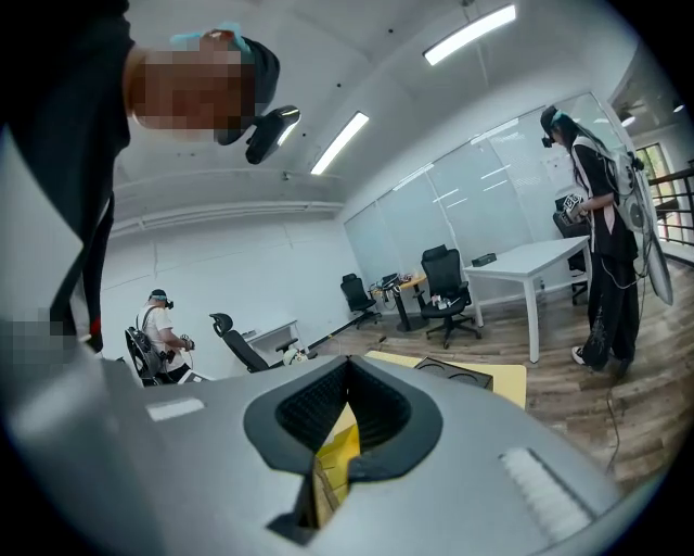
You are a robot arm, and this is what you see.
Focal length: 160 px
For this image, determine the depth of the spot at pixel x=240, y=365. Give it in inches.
Relative to the camera, the spot at pixel x=240, y=365 sits at a depth of 81.5 in.

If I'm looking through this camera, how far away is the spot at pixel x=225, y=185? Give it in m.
The spot at pixel x=225, y=185 appears at a camera distance of 2.297 m.

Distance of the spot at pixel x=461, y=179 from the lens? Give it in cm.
The z-distance from the camera to the spot at pixel x=461, y=179 is 184.3 cm.

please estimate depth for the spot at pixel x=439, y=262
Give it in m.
Looking through the camera, the spot at pixel x=439, y=262 is about 1.863 m away.

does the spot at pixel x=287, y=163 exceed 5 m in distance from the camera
Nope.

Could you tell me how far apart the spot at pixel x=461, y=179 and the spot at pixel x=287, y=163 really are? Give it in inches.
From the spot at pixel x=461, y=179 to the spot at pixel x=287, y=163 it is 120.6 in.

